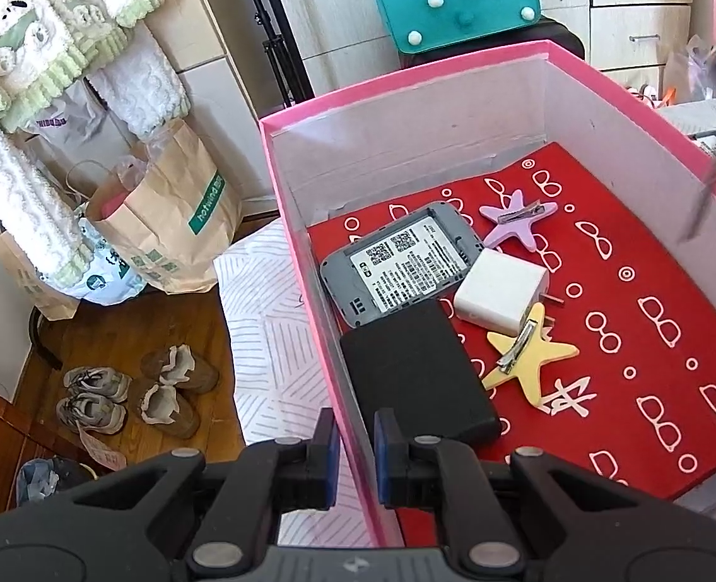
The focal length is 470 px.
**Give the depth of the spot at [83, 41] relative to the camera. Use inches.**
25.6

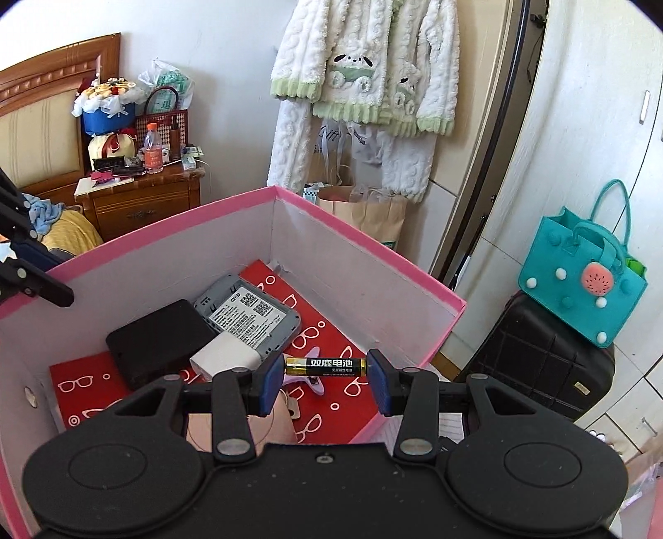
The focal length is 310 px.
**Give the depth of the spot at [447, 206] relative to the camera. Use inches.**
42.1

